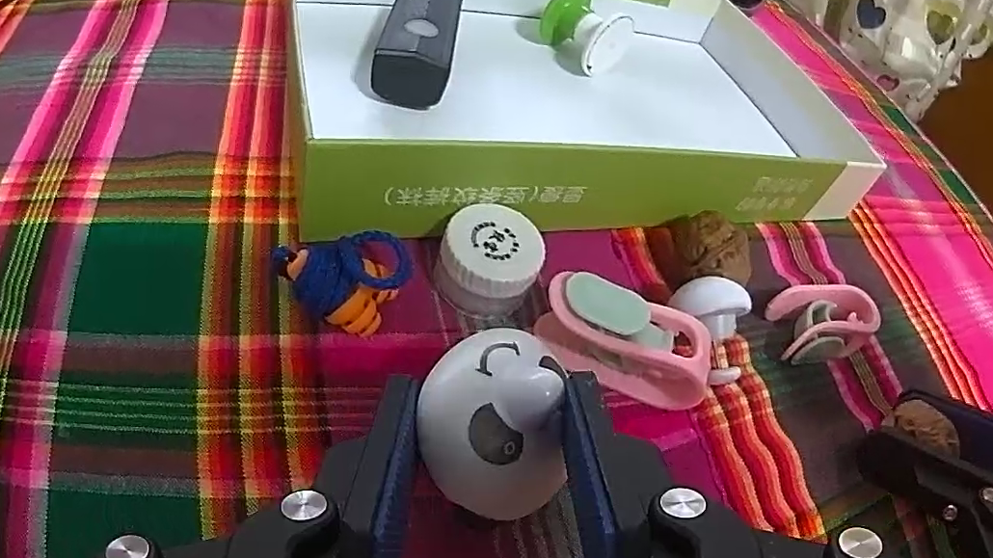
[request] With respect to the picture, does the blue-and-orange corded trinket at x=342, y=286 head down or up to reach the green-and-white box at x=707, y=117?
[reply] up
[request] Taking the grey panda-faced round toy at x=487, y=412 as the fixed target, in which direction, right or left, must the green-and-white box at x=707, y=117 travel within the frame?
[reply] left
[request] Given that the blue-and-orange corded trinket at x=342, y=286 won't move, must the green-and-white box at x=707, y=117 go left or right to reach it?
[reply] left
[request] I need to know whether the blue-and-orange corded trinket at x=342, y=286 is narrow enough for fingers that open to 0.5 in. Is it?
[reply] no
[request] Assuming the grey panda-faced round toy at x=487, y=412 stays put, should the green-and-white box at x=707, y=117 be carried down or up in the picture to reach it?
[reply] down
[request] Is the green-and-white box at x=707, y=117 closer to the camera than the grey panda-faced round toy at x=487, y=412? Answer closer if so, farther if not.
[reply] farther
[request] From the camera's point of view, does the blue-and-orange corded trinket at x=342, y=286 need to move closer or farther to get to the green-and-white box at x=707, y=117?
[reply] farther
